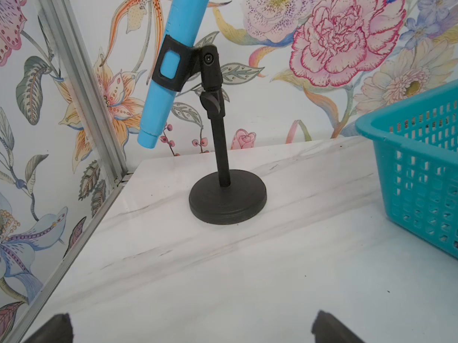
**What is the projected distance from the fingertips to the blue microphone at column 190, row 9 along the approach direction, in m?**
0.228 m

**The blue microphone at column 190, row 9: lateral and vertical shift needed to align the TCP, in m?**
Left by 0.003 m, up by 0.123 m

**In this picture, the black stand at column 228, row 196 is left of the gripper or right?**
Right

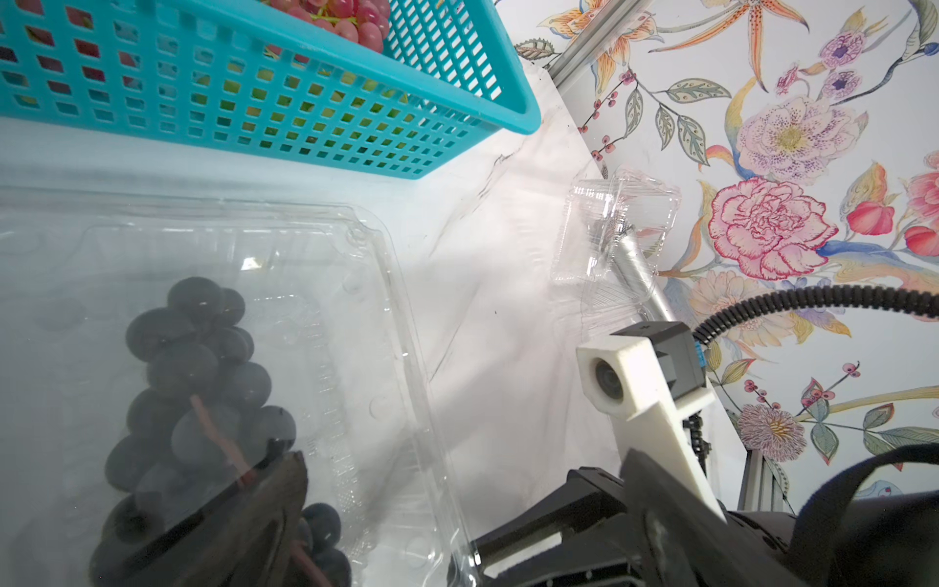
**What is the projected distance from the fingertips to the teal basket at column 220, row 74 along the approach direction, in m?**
0.097 m

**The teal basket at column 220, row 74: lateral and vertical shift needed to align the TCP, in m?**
Left by 0.102 m, up by 0.100 m

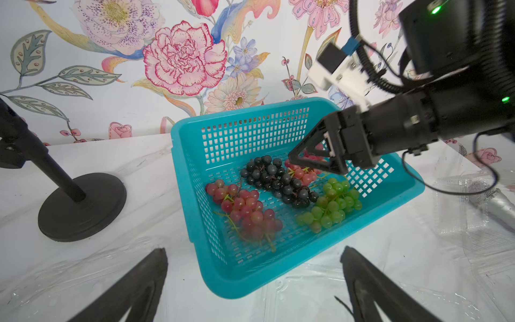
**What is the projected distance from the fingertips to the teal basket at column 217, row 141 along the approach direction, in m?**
0.258 m

